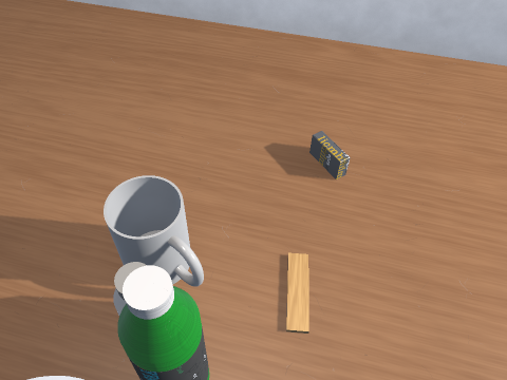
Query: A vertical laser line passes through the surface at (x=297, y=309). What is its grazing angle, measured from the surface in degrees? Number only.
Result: 90
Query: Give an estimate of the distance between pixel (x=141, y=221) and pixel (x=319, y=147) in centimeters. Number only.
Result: 22.7
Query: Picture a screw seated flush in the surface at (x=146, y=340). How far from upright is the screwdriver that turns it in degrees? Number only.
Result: 65
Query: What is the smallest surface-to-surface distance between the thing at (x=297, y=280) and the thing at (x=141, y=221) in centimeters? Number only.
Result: 8.7
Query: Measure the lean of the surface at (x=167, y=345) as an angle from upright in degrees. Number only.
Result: 25
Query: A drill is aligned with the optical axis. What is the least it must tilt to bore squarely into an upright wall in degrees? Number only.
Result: 51
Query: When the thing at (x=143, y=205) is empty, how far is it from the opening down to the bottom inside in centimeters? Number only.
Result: 8.8
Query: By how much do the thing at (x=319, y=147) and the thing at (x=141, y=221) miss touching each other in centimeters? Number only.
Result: 19.1
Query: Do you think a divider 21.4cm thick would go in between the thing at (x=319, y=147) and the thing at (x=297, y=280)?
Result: No.
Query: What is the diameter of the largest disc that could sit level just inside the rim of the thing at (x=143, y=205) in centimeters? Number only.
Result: 6.7
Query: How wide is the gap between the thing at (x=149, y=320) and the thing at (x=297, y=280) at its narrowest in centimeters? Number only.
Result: 7.9
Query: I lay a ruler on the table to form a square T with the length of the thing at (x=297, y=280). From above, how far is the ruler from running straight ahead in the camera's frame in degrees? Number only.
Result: 86
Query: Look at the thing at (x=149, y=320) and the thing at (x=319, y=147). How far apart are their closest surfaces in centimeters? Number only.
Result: 25.5
